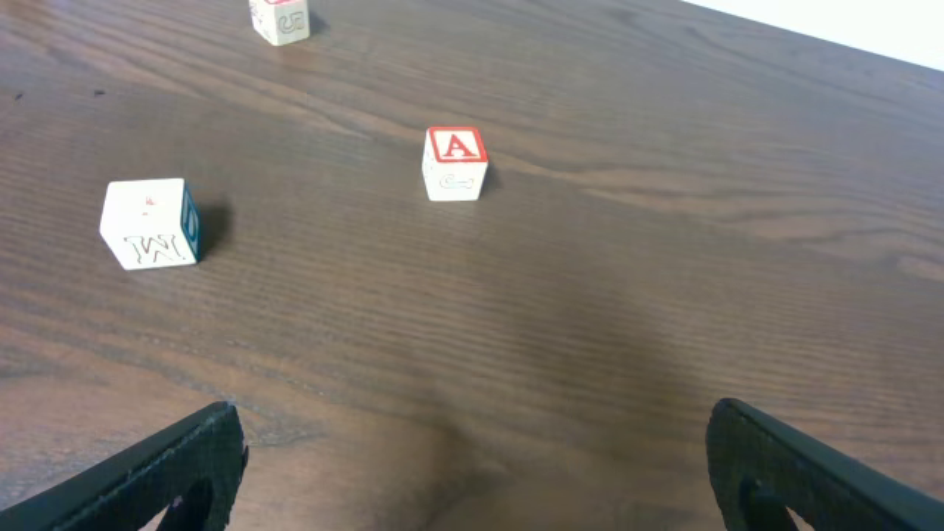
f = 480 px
**Question:** To bring the cube seen at (280,31) within the gripper's grasp, should the gripper travel toward the camera image's left side?
**Answer:** yes

**Question:** Would a gripper entering from the right border of the photo reach the block seen at (149,227) sooner than one entering from the left border?
**Answer:** no

